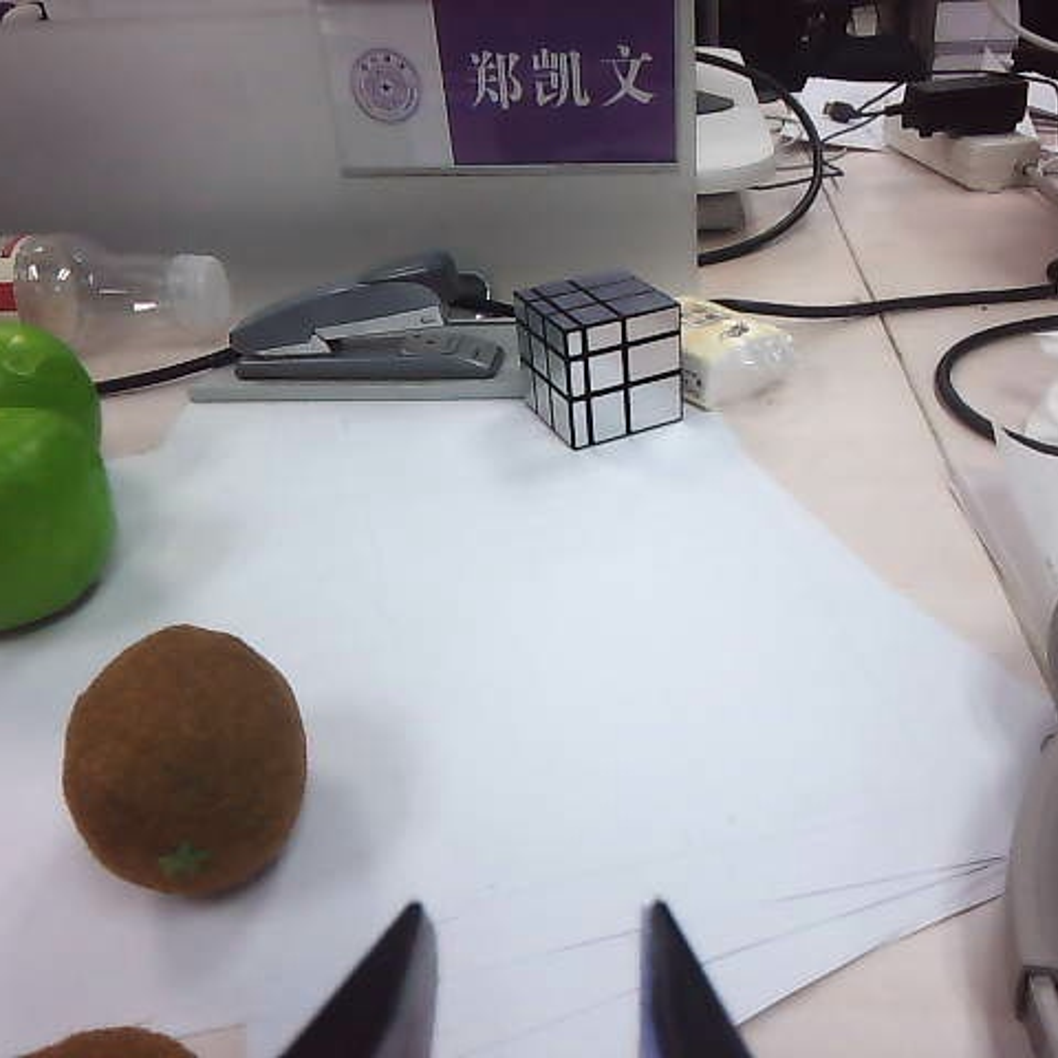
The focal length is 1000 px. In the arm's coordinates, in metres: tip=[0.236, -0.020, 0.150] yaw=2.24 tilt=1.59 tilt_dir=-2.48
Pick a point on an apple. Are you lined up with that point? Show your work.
Apple: at (12, 505)
Spot straight below the gripper: below the picture
Error right in the picture ≈ -0.202 m
Error up in the picture ≈ 0.220 m
Picture right, in the arm's axes = (cos(yaw), sin(yaw)) = (cos(2.24), sin(2.24)) = (-0.620, 0.784)
Picture up, in the arm's axes = (-sin(yaw), cos(yaw)) = (-0.784, -0.620)
Move = error right * picture right + error up * picture up = -0.202 * (-0.620, 0.784) + 0.220 * (-0.784, -0.620) = (-0.047, -0.295) m
Goal = tip + move = (0.236, -0.020) + (-0.047, -0.295) = (0.189, -0.315) m
Distance to move = sqrt((-0.047)^2 + (-0.295)^2) = 0.299 m
Lined up (within 0.02 m)? 0.299 >= 0.02, so no
